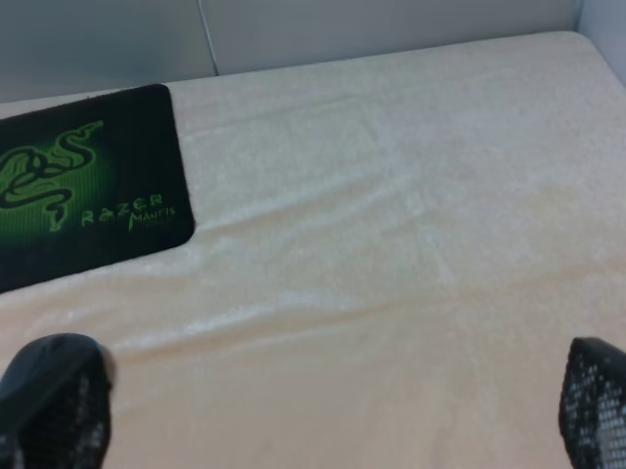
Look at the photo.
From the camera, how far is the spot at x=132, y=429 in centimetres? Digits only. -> 39.5
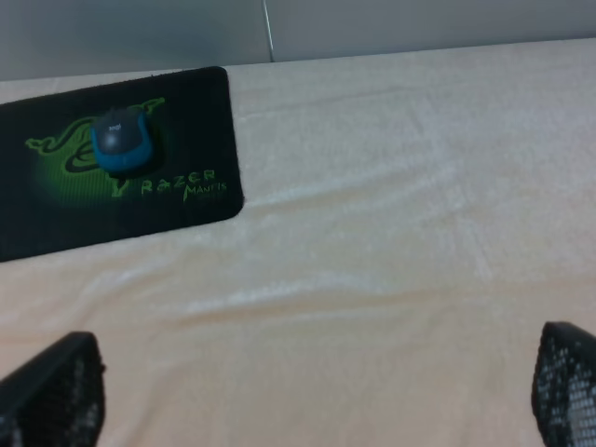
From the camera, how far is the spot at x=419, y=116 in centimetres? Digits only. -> 57.5
